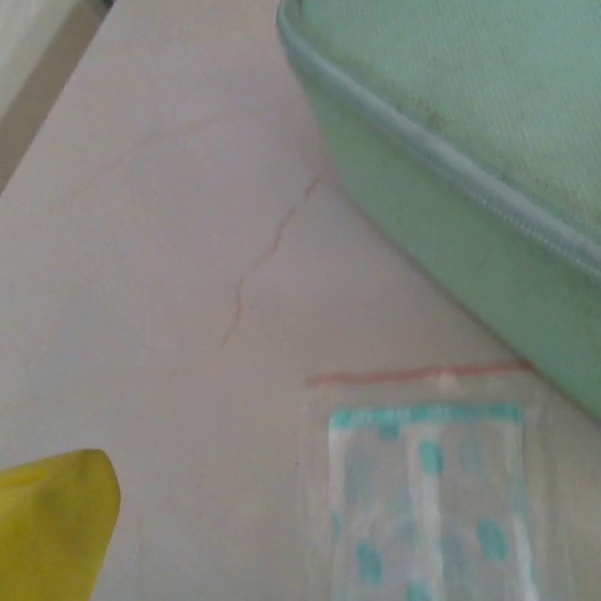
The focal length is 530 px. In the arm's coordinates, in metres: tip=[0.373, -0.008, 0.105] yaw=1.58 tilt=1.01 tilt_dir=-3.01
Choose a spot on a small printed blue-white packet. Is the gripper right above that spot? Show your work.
Small printed blue-white packet: pixel (428, 496)
Spot straight below the gripper: (433, 528)
Gap right in the picture: about -0.001 m
Gap up in the picture: about 0.010 m
Picture right, in the arm's axes = (cos(yaw), sin(yaw)) = (cos(1.58), sin(1.58)) = (-0.009, 1.000)
Picture up, in the arm's axes = (-sin(yaw), cos(yaw)) = (-1.000, -0.009)
Move = gap right * picture right + gap up * picture up = -0.001 * (-0.009, 1.000) + 0.010 * (-1.000, -0.009) = (-0.010, -0.001) m
New position = tip + move = (0.373, -0.008) + (-0.010, -0.001) = (0.363, -0.009) m
Distance to move = sqrt((-0.010)^2 + (-0.001)^2) = 0.010 m
Lined up (within 0.02 m)? 0.010 < 0.02, so yes
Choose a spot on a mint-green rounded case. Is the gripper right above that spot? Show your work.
Mint-green rounded case: pixel (568, 161)
Spot straight below the gripper: (433, 528)
Gap right in the picture: about 0.047 m
Gap up in the picture: about 0.069 m
Picture right, in the arm's axes = (cos(yaw), sin(yaw)) = (cos(1.58), sin(1.58)) = (-0.009, 1.000)
Picture up, in the arm's axes = (-sin(yaw), cos(yaw)) = (-1.000, -0.009)
Move = gap right * picture right + gap up * picture up = 0.047 * (-0.009, 1.000) + 0.069 * (-1.000, -0.009) = (-0.069, 0.046) m
New position = tip + move = (0.373, -0.008) + (-0.069, 0.046) = (0.304, 0.038) m
Distance to move = sqrt((-0.069)^2 + 0.046^2) = 0.083 m
Lined up (within 0.02 m)? 0.083 >= 0.02, so no
